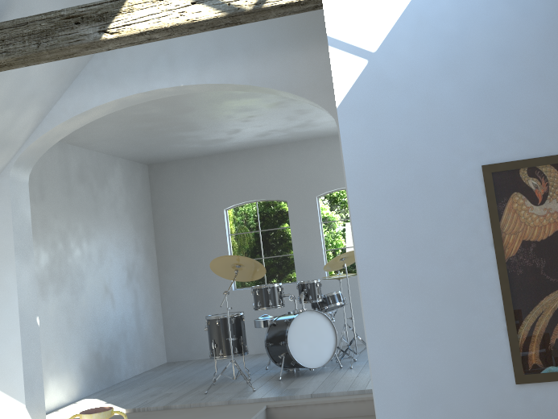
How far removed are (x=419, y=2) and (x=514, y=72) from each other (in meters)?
0.59

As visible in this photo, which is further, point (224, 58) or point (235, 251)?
point (235, 251)

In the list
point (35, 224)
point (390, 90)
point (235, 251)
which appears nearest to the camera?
point (390, 90)

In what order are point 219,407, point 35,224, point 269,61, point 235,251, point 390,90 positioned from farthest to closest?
point 235,251
point 35,224
point 219,407
point 269,61
point 390,90

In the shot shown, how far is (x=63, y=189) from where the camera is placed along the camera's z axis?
8291 mm

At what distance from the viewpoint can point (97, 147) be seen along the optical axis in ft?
29.3

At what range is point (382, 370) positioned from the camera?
3554 mm

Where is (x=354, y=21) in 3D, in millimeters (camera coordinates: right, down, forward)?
(394, -977, 3666)

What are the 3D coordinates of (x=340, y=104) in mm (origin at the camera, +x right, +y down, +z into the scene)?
(316, -543, 3664)

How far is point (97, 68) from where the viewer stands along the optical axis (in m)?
5.39

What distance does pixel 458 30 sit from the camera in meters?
3.54

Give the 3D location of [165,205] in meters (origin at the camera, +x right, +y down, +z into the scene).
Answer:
(-1.70, -0.07, 10.72)

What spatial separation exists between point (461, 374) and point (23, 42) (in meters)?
3.02

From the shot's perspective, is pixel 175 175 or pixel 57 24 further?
pixel 175 175

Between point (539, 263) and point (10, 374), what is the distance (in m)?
3.95

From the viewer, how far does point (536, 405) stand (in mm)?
3386

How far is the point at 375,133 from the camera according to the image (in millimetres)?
3614

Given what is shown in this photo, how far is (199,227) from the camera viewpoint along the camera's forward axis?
34.7 feet

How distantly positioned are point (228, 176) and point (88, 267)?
8.84 ft

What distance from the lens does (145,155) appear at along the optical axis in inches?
393

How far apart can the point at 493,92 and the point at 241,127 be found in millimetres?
5535

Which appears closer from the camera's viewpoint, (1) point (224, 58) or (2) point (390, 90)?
(2) point (390, 90)

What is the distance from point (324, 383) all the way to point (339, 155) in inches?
153
